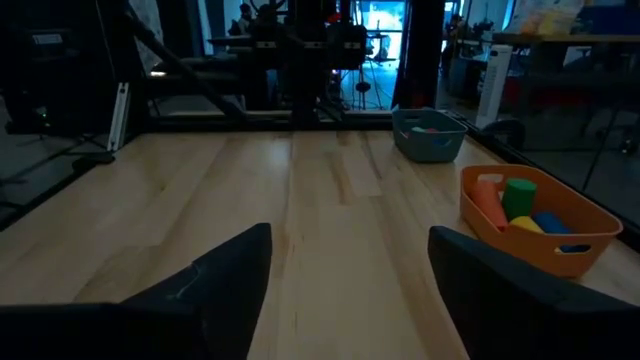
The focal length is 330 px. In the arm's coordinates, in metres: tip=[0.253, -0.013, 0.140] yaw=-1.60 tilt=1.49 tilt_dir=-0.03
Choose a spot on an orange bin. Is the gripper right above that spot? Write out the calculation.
Orange bin: pixel (594, 225)
Spot straight below the gripper: below the picture
Gap right in the picture ≈ 0.257 m
Gap up in the picture ≈ 0.181 m
Picture right, in the arm's axes = (cos(yaw), sin(yaw)) = (cos(-1.60), sin(-1.60)) = (-0.029, -1.000)
Picture up, in the arm's axes = (-sin(yaw), cos(yaw)) = (1.000, -0.029)
Move = gap right × picture right + gap up × picture up = 0.257 × (-0.029, -1.000) + 0.181 × (1.000, -0.029) = (0.174, -0.262) m
Goal = tip + move = (0.253, -0.013) + (0.174, -0.262) = (0.427, -0.275) m
Distance to move = √(0.174² + (-0.262)²) = 0.315 m
Lined up (within 0.02 m)? 0.315 ≥ 0.02, so no
